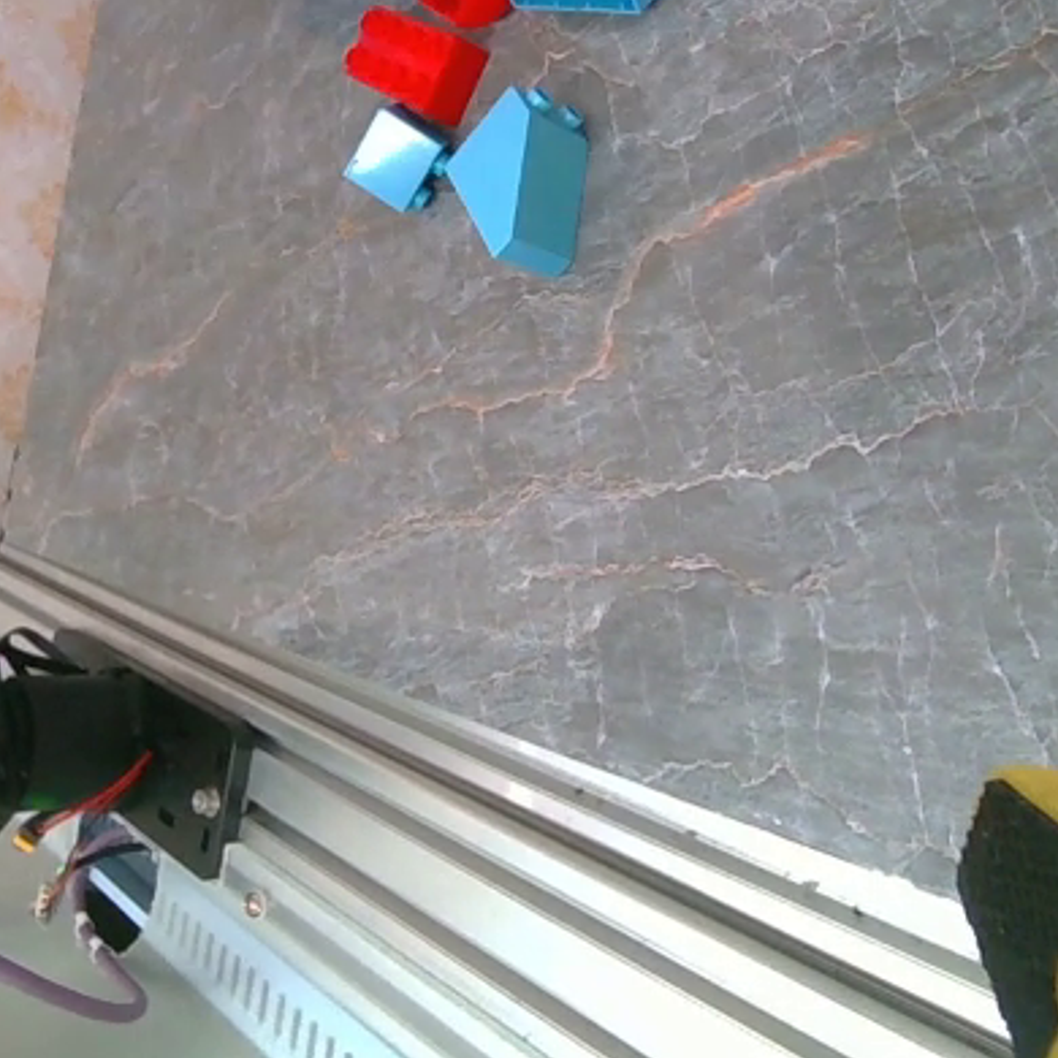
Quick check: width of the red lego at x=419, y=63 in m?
0.032
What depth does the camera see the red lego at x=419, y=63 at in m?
0.417
